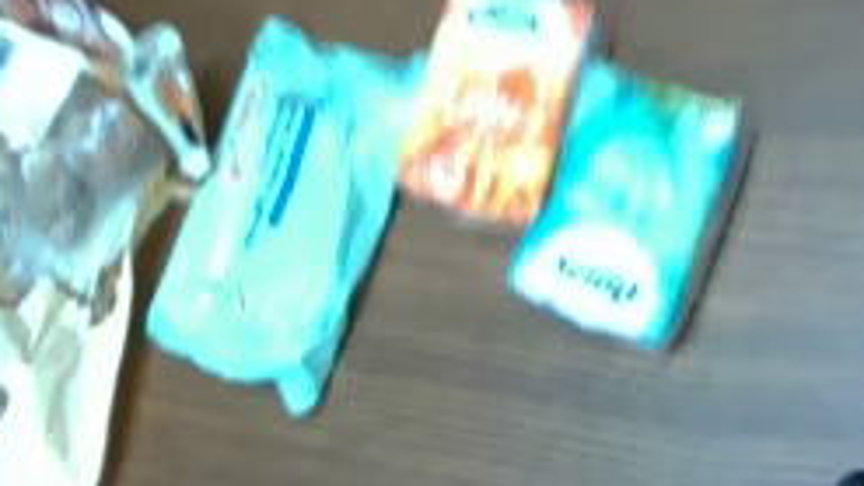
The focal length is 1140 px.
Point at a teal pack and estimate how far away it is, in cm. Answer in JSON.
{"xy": [288, 215], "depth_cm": 39.8}
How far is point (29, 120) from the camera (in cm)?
44.5
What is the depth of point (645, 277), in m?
0.329
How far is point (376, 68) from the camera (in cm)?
40.9
